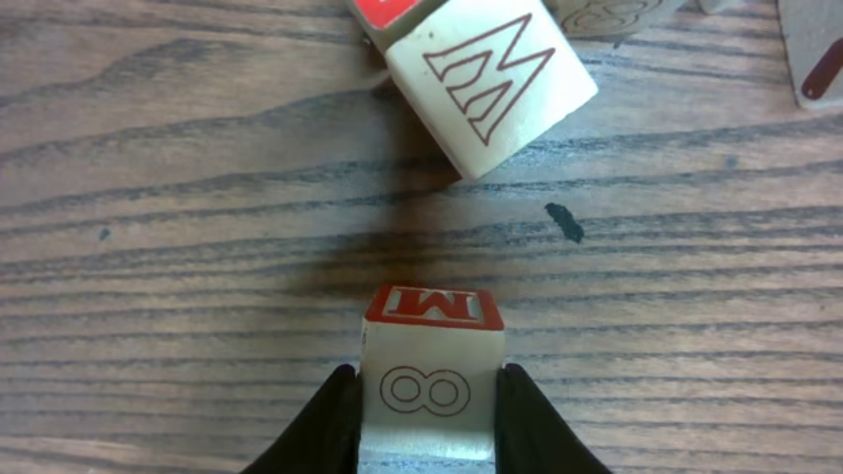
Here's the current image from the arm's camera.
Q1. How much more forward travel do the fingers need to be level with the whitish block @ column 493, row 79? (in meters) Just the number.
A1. 0.016

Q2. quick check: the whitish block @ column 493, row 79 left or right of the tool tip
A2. right

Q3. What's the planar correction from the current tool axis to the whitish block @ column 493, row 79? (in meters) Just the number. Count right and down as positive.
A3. 0.014, -0.064

